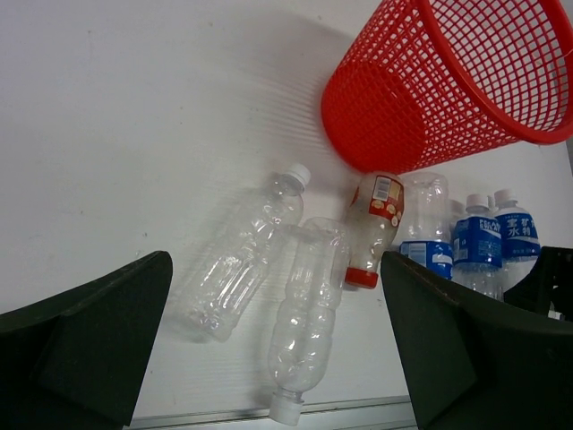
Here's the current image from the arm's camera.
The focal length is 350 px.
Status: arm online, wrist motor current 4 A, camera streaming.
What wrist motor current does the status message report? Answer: 4 A
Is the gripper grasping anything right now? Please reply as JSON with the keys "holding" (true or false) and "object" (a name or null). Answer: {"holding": false, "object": null}
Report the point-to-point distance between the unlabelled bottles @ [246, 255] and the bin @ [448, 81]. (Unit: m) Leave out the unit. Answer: 0.267
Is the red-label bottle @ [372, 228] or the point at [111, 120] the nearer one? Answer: point at [111, 120]
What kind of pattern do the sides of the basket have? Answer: An open mesh of small holes
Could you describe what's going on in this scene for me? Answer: Several plastic bottles lie on a white surface, some clear and bare and others with red or blue labels. A red mesh basket sits at the upper right. Two black gripper fingers reach in from the lower left and right.
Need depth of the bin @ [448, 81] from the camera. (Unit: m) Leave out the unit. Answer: 0.320
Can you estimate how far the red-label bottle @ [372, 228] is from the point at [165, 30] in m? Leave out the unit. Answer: 0.354
